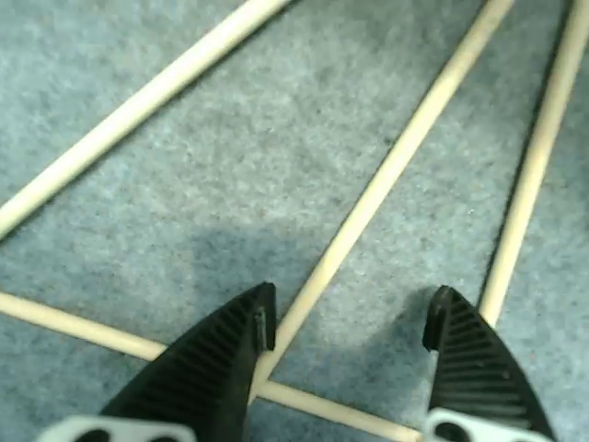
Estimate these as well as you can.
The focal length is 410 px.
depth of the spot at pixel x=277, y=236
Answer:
That's 0.13 metres.
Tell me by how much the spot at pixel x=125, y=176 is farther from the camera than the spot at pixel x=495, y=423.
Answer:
The spot at pixel x=125, y=176 is 0.04 metres farther back.
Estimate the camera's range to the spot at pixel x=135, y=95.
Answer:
I'd estimate 0.11 metres.
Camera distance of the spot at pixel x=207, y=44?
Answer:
Approximately 0.11 metres.
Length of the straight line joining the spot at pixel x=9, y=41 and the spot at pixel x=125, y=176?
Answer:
I'd say 0.04 metres.
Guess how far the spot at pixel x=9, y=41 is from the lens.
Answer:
0.11 metres or so.
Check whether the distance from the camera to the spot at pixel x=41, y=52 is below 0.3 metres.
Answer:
yep
